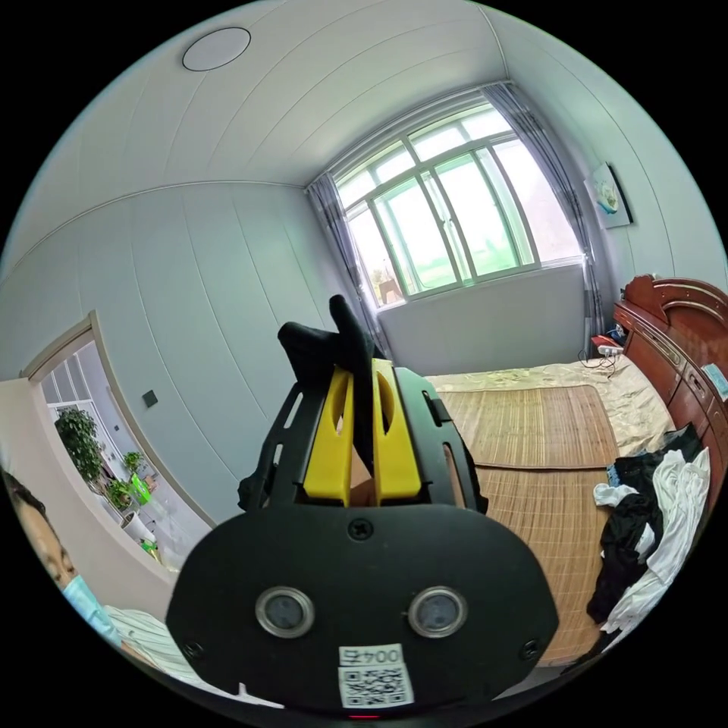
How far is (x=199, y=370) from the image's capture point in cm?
150.2

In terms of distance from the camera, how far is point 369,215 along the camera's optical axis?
232.9 centimetres

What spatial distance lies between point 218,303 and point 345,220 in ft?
6.087

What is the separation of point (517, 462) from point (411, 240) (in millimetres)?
2436

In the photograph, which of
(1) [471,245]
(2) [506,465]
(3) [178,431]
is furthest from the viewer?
(1) [471,245]

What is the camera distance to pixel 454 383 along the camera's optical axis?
64.18 inches

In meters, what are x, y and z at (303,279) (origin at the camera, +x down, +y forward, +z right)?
(-1.092, 2.354, -0.749)

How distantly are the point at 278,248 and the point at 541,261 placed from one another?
278.8 centimetres

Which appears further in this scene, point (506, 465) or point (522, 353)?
point (522, 353)

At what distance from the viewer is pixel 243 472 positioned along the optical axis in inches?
67.67

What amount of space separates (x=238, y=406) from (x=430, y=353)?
2239mm

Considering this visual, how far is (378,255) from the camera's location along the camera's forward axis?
2554mm

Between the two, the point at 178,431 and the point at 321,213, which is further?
the point at 321,213

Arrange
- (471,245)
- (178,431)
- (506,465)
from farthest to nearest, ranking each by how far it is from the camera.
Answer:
(471,245)
(178,431)
(506,465)

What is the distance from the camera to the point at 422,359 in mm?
2735

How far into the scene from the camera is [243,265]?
1797mm

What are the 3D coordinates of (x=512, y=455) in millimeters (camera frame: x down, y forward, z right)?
(399, 826, 690)

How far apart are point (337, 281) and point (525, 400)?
2.553 m

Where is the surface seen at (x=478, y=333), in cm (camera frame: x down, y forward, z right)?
(-41.0, 212.2, 122.8)

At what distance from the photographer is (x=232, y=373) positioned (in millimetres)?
1738

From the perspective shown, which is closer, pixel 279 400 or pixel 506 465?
pixel 506 465

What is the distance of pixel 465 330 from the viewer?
219.8 cm

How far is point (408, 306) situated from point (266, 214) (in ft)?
6.758
